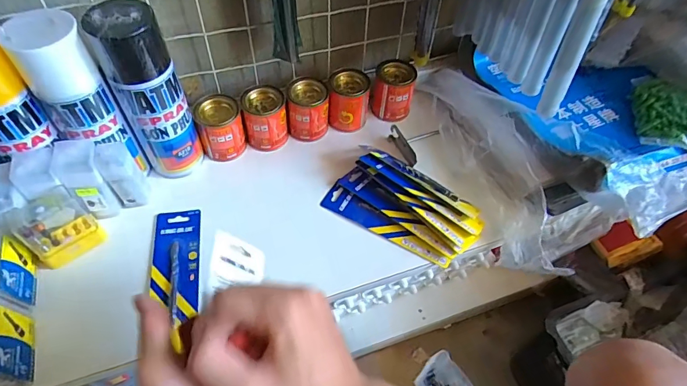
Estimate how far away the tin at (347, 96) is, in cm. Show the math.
Edge pixels: (349, 68), (349, 132)
True size ≈ 8.7 cm
Size in the image = 132 − 68 = 64 px
Focal length ≈ 420 px
Distance = focal length × true size / size in the image = 420 × 8.7 / 64 = 57.1 cm
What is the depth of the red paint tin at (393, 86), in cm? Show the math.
Edge pixels: (399, 59), (385, 121)
True size ≈ 8.8 cm
Size in the image = √((399 − 385)² + (121 − 59)²) = 64 px
Distance = focal length × true size / size in the image = 420 × 8.8 / 64 = 57.8 cm
